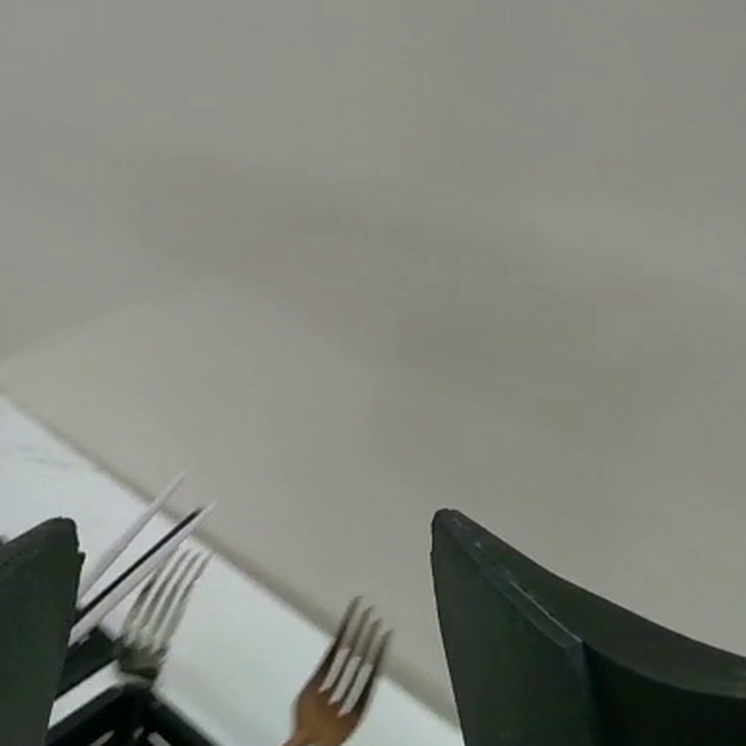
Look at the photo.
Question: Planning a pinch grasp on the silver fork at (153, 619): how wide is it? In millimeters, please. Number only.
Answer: 21

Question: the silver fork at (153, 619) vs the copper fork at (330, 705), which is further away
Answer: silver fork

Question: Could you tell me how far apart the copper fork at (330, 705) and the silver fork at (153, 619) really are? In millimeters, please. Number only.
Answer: 86

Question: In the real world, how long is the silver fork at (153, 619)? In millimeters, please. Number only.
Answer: 59

